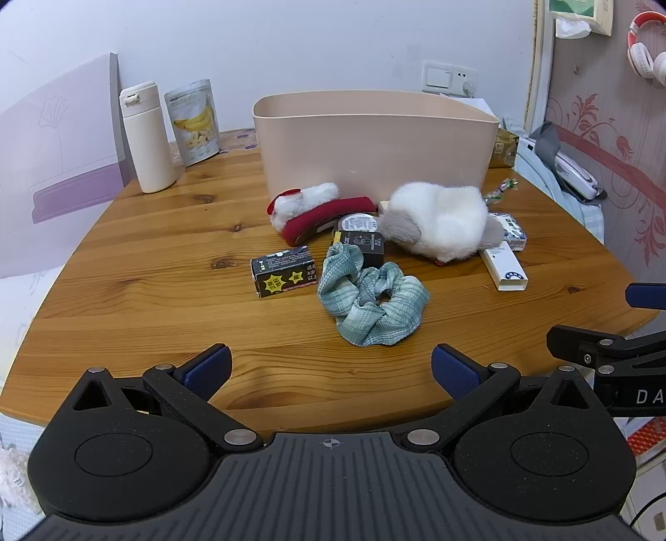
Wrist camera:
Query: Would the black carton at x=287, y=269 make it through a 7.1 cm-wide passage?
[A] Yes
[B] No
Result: A
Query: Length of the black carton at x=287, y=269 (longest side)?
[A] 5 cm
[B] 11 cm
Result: A
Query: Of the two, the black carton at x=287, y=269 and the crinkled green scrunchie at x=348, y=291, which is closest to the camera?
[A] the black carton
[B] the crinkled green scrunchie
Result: B
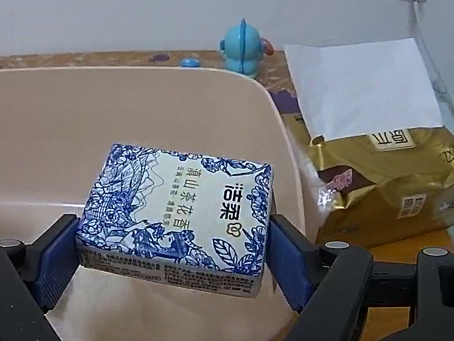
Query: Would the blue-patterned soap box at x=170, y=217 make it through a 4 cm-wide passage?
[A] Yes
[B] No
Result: B
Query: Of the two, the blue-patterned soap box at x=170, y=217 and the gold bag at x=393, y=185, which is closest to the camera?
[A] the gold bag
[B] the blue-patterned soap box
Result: B
